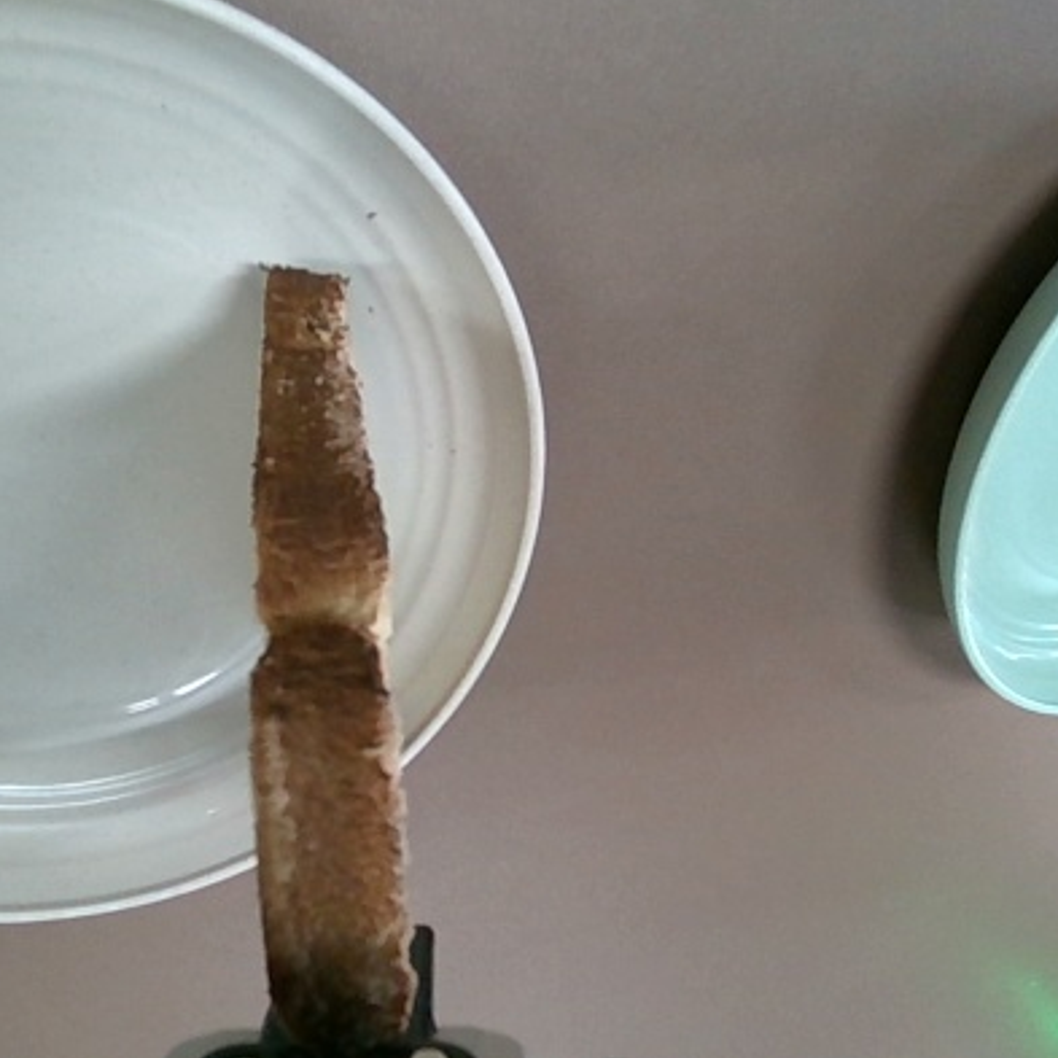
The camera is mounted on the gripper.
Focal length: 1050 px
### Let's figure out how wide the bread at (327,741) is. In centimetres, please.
about 1.4cm

